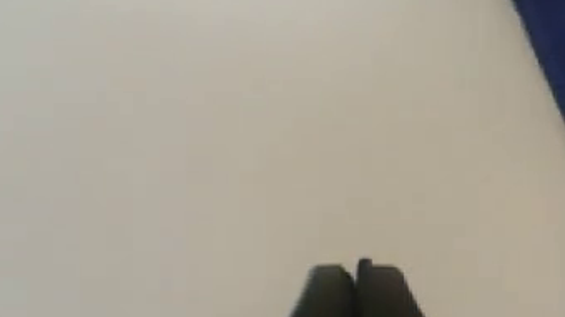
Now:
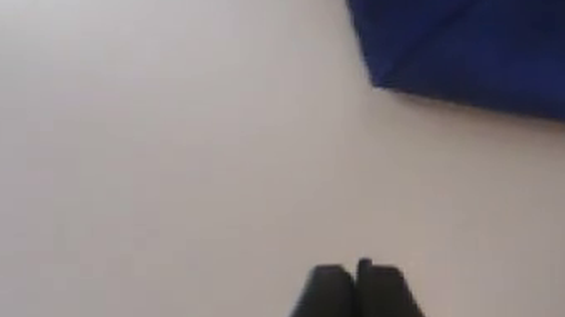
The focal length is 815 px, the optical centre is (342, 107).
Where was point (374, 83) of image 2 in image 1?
[526, 33]
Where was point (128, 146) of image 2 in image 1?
[285, 100]
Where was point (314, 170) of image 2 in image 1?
[468, 119]
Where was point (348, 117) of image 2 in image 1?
[499, 66]
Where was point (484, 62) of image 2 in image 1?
out of view
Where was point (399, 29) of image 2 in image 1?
out of view
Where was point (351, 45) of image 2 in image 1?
out of view
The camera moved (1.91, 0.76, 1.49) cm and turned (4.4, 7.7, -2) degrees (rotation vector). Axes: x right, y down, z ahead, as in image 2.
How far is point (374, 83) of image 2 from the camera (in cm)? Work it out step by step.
Match in image 1: (526, 33)
Lens distortion: small
Corrected for the turn = (526, 33) rotated by (-4.4, -7.7, 2) degrees = (414, 101)
Shift in x = 414 - 374 = 40 px
Pixels from centre = 414 - 342 = 72 px
Depth = (focal length × move right - pixels from centre × move ahead) / shift = (815 × 1.91 - 72 × 1.49) / 40 = (1556.65 - 107.28) / 40 = 1449.37 / 40 = 36.2 cm
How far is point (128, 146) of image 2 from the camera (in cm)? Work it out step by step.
Match in image 1: (285, 100)
Lens distortion: small
Corrected for the turn = (285, 100) rotated by (-4.4, -7.7, 2) degrees = (172, 159)
Shift in x = 172 - 128 = 44 px
Pixels from centre = 172 - 342 = -170 px
Depth = (focal length × move right - pixels from centre × move ahead) / shift = (815 × 1.91 - (-170) × 1.49) / 44 = (1556.65 - (-253.3)) / 44 = 1809.95 / 44 = 41.1 cm
